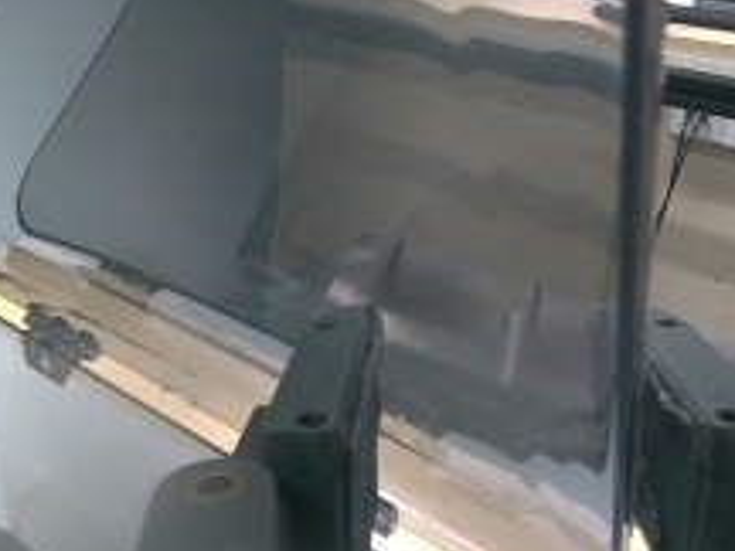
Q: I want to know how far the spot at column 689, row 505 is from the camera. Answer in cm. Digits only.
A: 7
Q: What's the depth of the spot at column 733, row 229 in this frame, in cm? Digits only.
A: 118
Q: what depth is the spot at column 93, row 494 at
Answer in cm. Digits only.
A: 23
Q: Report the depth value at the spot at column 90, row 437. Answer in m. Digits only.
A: 0.21
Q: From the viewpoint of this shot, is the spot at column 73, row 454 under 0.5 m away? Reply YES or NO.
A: YES.
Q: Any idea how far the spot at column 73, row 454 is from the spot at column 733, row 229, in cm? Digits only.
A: 119
